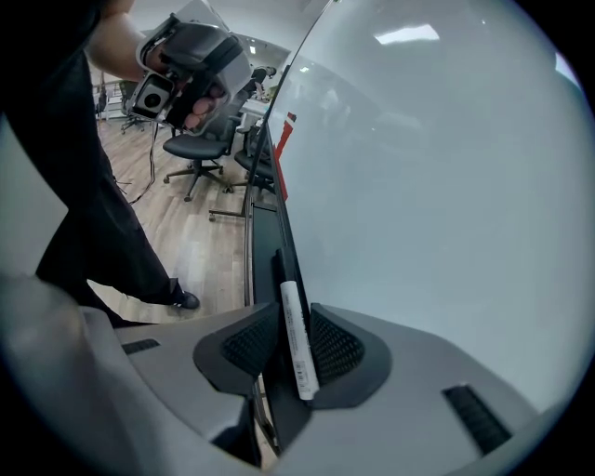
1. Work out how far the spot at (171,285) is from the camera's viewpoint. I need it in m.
0.600 metres.
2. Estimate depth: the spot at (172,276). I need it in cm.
77.4 centimetres.
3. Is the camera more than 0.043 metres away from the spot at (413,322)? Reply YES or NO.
YES.
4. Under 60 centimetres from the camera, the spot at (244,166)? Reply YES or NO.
NO.
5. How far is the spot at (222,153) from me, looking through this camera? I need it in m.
1.075 metres.
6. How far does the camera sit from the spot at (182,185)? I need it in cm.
116.3 centimetres.
